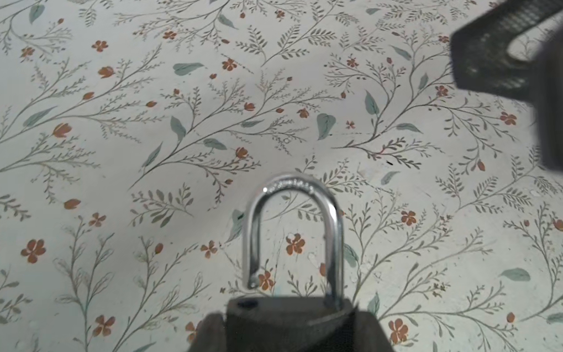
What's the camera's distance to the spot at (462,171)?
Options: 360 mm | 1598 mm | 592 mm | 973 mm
360 mm
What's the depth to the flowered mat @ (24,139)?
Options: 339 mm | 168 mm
339 mm
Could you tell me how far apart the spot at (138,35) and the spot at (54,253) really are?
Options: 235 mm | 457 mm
235 mm
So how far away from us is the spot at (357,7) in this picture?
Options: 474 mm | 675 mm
474 mm
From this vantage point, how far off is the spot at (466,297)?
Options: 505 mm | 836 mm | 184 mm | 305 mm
305 mm
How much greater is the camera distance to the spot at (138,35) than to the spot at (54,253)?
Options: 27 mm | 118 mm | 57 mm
118 mm
